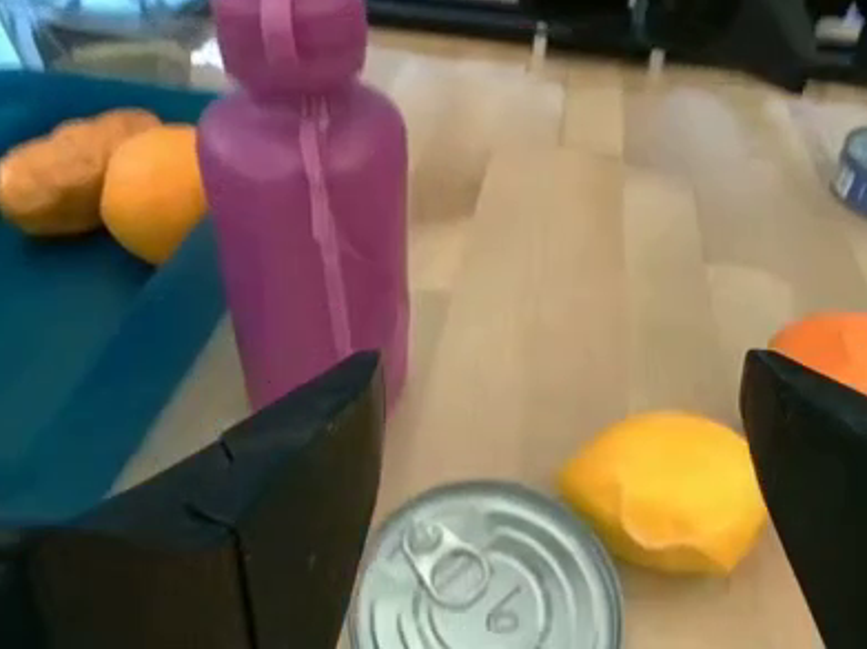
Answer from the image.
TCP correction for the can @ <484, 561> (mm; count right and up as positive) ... [-12, -118]
